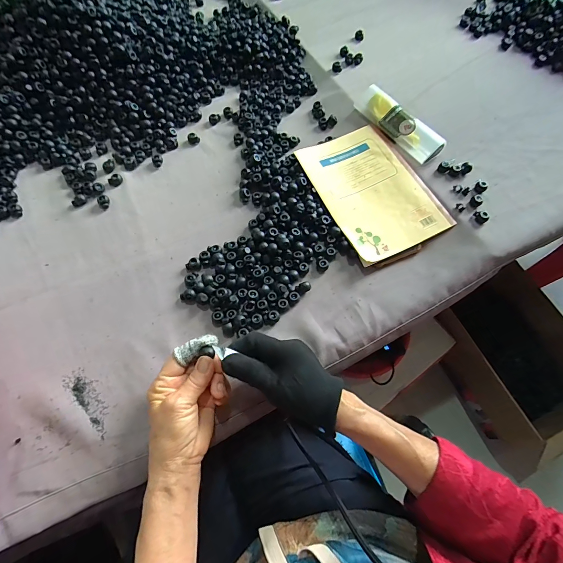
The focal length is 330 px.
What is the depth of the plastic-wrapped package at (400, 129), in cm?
49.5
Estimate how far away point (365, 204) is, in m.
0.458
